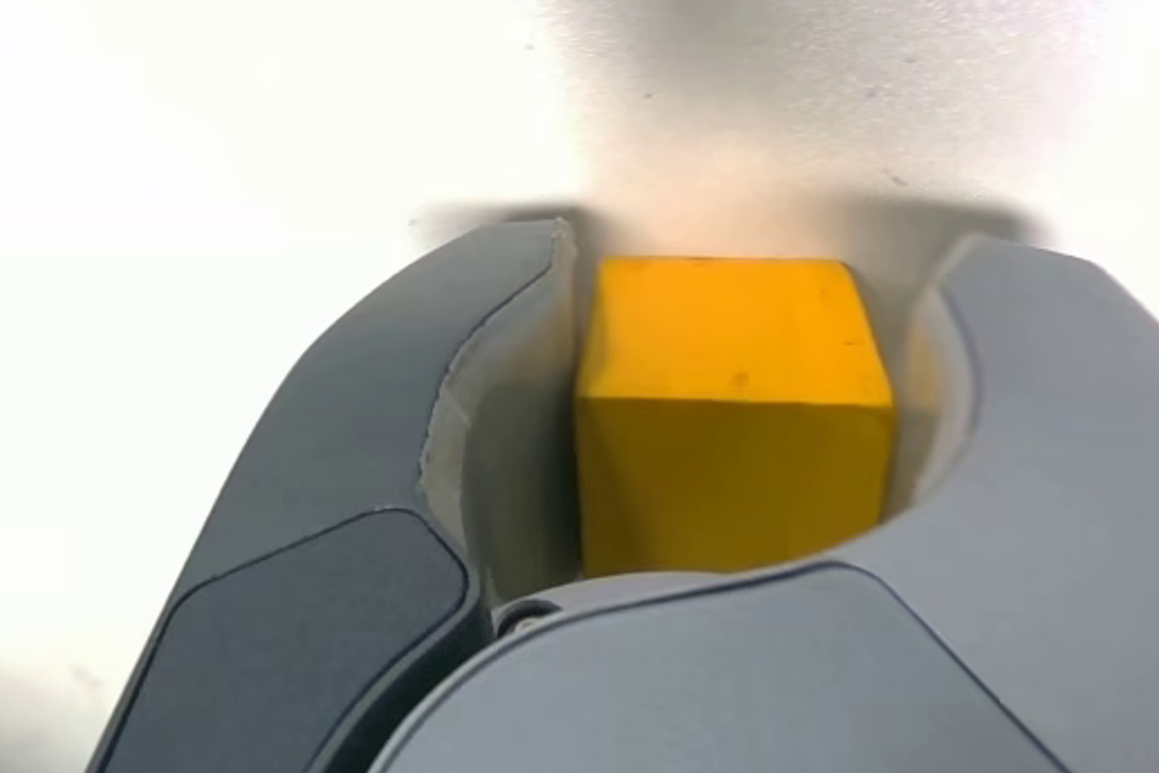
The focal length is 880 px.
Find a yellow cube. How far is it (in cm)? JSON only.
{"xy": [731, 397], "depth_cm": 10.9}
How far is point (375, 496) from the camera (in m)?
0.08
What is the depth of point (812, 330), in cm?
12.1
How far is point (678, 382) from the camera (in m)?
0.11
